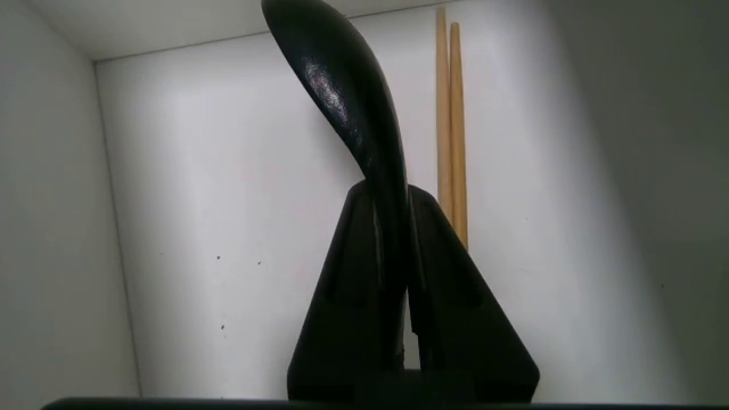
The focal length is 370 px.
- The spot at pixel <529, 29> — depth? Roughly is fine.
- The spot at pixel <529, 29> sits about 20 centimeters away.
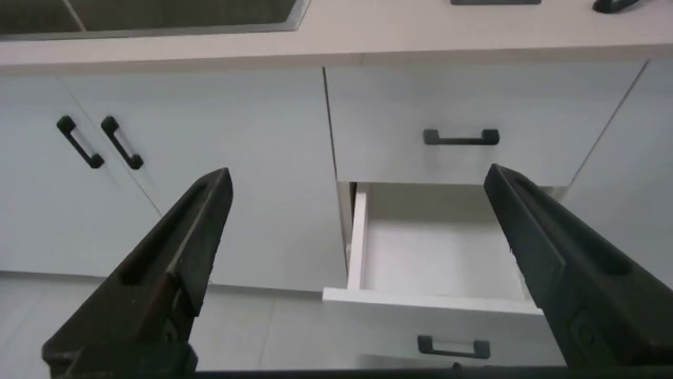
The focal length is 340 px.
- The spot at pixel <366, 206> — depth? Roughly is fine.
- The spot at pixel <366, 206> sits about 61 centimeters away.
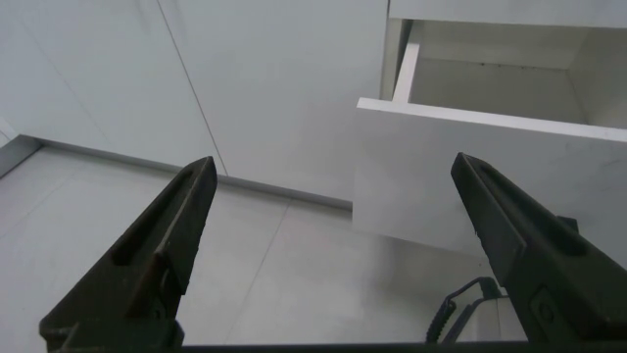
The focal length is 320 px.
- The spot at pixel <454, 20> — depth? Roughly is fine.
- The spot at pixel <454, 20> sits about 42 centimeters away.
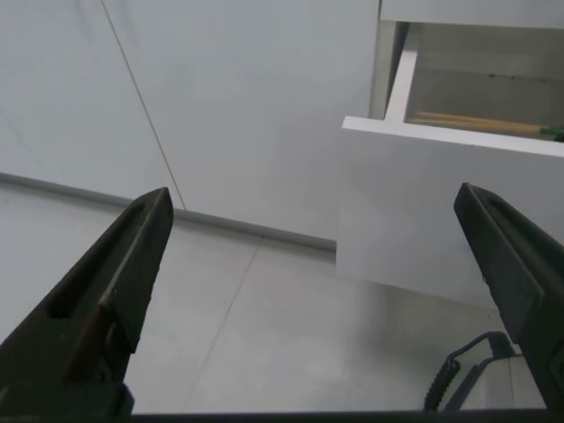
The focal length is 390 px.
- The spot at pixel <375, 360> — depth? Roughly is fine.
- The spot at pixel <375, 360> sits about 69 centimeters away.
